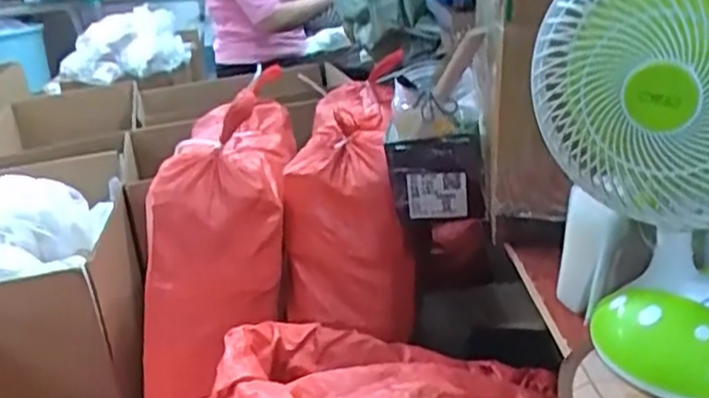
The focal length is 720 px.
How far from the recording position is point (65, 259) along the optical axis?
1176mm

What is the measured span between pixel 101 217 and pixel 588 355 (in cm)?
102.7

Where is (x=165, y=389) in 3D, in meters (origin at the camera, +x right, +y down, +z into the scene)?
(-0.279, 0.280, 1.066)

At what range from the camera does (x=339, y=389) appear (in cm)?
83.5

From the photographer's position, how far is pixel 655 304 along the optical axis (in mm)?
578

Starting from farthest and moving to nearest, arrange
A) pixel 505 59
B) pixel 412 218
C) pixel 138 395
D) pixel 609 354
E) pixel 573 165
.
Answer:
pixel 138 395
pixel 412 218
pixel 505 59
pixel 609 354
pixel 573 165

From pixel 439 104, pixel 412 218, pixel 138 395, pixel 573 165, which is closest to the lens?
pixel 573 165

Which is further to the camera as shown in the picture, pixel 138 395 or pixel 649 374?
pixel 138 395

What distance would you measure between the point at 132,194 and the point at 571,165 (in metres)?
0.89

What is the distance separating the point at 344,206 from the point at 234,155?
0.18 metres

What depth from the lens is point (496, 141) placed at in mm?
779

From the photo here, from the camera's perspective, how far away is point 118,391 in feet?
3.70

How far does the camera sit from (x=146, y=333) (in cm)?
102.6

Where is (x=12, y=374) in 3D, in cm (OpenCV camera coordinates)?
(-51.6, 26.4, 109.2)

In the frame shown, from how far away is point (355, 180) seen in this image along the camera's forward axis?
99.8cm

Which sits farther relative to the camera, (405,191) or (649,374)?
(405,191)

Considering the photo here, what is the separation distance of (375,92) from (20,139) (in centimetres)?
101.8

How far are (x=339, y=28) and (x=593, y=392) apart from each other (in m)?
1.50

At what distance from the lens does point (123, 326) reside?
3.971 feet

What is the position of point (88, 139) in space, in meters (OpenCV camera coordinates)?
(-0.582, -0.130, 1.584)

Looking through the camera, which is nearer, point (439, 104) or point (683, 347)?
point (683, 347)

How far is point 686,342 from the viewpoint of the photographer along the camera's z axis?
552mm

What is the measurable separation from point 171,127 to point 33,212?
56.8cm
